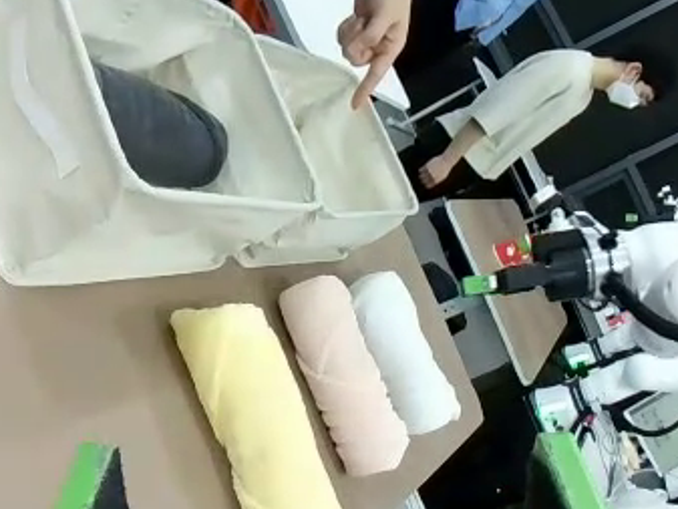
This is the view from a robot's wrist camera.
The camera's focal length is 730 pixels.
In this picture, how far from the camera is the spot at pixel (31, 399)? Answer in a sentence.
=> From where the picture was taken, the spot at pixel (31, 399) is about 45.0 centimeters away.
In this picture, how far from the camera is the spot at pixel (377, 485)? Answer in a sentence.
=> From where the picture was taken, the spot at pixel (377, 485) is about 79.8 centimeters away.
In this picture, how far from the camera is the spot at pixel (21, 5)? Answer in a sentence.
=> From where the picture was taken, the spot at pixel (21, 5) is about 46.6 centimeters away.
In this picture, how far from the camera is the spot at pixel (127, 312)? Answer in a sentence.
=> From where the picture was taken, the spot at pixel (127, 312) is about 57.3 centimeters away.
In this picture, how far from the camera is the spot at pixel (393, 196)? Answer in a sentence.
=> From where the picture was taken, the spot at pixel (393, 196) is about 94.6 centimeters away.
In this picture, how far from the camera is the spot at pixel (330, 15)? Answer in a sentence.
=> From where the picture was taken, the spot at pixel (330, 15) is about 149.8 centimeters away.
